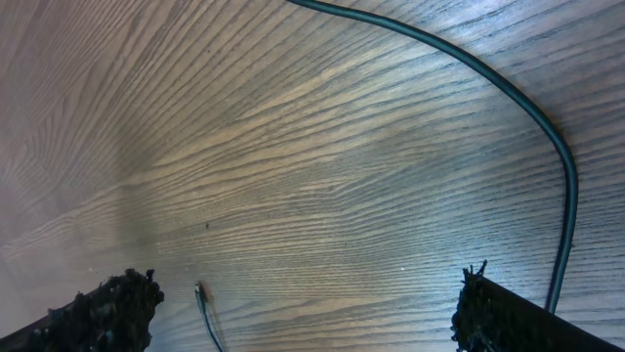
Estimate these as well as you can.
Input: what depth is the spot at pixel (x=521, y=216) at
(in centimetres)
Output: approximately 17cm
Input: Report the depth value at the spot at pixel (x=538, y=138). (in centimetres)
Output: approximately 16cm
Input: The spot at pixel (x=528, y=325) or the spot at pixel (x=131, y=229), farther from camera?
Output: the spot at pixel (x=131, y=229)
